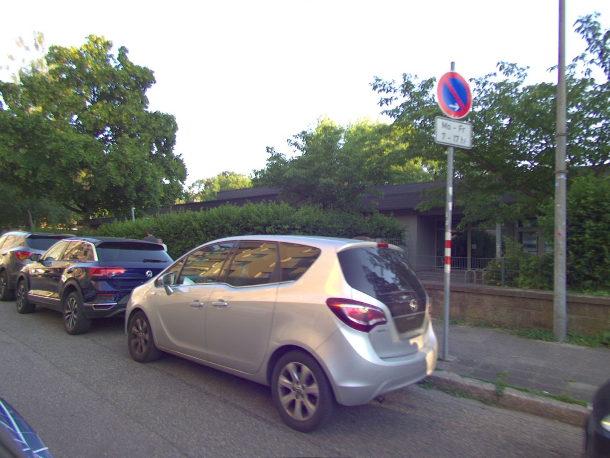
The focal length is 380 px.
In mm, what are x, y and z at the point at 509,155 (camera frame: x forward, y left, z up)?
(9336, -5080, 1780)

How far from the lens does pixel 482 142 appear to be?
399 inches

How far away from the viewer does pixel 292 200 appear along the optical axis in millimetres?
15234

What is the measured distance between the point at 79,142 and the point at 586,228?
19615 millimetres

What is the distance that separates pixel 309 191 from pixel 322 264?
11.1 m

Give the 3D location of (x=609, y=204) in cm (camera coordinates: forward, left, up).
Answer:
(586, -476, 37)

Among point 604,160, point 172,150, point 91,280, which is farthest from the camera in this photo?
point 172,150

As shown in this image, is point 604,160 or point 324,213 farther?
point 324,213

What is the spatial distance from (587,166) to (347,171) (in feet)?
21.6

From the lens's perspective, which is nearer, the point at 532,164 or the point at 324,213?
the point at 532,164

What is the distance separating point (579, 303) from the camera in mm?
5586

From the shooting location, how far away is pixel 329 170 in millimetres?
14088

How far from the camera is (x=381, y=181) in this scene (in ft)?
47.3

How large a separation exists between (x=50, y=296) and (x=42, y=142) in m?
16.1

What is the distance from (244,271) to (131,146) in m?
16.8

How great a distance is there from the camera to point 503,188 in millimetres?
11414

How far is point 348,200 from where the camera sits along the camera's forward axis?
14.3 metres

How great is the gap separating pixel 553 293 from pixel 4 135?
22837 mm

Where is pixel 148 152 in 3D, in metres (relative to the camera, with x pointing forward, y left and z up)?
(20.49, 8.36, 3.99)

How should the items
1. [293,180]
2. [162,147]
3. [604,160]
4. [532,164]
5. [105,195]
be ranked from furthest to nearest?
[162,147] → [105,195] → [293,180] → [532,164] → [604,160]

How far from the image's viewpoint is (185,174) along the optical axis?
26.8 m

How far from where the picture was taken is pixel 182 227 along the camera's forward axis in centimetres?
1399

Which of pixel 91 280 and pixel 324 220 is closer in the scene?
pixel 91 280
